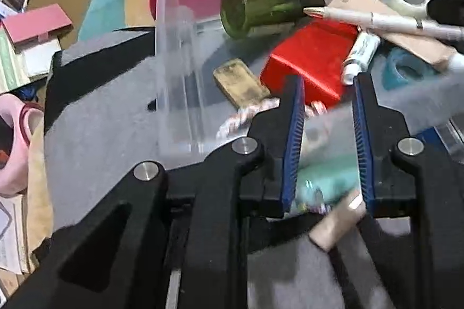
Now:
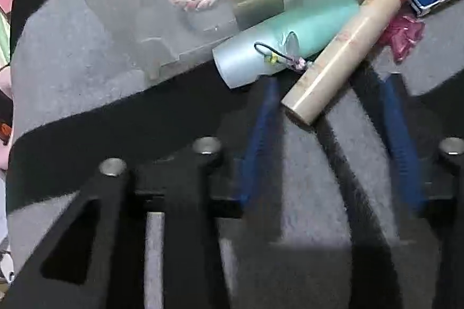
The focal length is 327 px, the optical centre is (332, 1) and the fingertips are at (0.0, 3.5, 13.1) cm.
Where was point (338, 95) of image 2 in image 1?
[348, 233]
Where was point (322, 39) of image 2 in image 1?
[340, 190]
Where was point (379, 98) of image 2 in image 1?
[375, 235]
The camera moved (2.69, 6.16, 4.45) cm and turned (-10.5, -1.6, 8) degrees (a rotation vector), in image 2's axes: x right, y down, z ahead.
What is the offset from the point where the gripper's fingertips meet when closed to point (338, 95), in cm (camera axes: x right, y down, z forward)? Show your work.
Same point in image 1: (348, 233)
Lens distortion: too large to triangulate
Depth by eye ≈ 13.7 cm
Right of the camera ≈ 0.3 cm
Down from the camera ≈ 4.1 cm
From the fingertips = (right, down, depth) − fingertips = (0.3, 4.1, 13.7) − (0.0, 3.5, 13.1) = (0.3, 0.6, 0.6) cm
Between the fingers? yes
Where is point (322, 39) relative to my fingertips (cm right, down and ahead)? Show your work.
Same point in image 1: (340, 190)
Lens distortion: too large to triangulate
Depth by eye ≈ 14.4 cm
Right of the camera = (x − centre x) × depth / focal length = (322 − 332) × 14.4 / 327 = -0.4 cm
Down from the camera = (y − centre y) × depth / focal length = (39 − 1) × 14.4 / 327 = 1.7 cm
From the fingertips = (right, down, depth) − fingertips = (-0.4, 1.7, 14.4) − (0.0, 3.5, 13.1) = (-0.4, -1.8, 1.3) cm
Between the fingers? no
